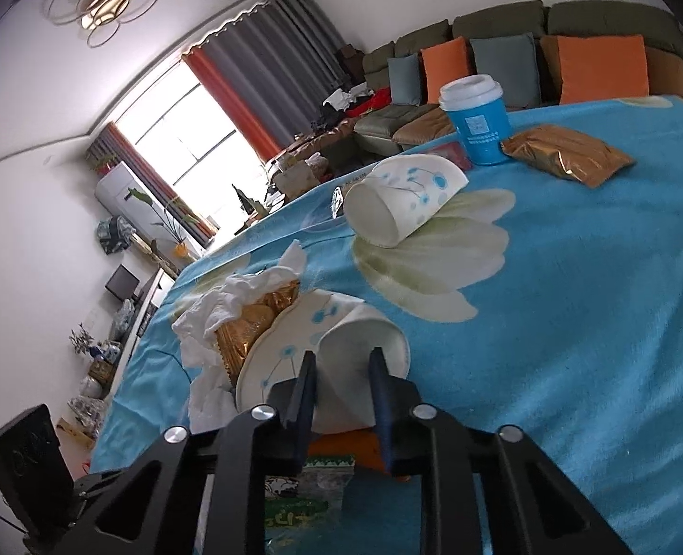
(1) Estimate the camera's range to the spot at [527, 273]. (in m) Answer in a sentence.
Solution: The spot at [527, 273] sits 0.135 m from the camera.
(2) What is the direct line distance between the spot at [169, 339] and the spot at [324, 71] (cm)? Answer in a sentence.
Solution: The Euclidean distance from the spot at [169, 339] to the spot at [324, 71] measures 375.5 cm.
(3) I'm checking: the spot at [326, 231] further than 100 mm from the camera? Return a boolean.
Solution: True
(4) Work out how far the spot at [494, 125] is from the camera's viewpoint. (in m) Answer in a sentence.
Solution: The z-distance from the camera to the spot at [494, 125] is 0.192 m.
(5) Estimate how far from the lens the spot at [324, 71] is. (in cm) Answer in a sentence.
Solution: The estimated depth of the spot at [324, 71] from the camera is 295.3 cm.
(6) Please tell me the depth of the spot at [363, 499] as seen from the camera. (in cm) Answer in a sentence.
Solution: From the viewpoint of this photo, the spot at [363, 499] is 10.0 cm away.
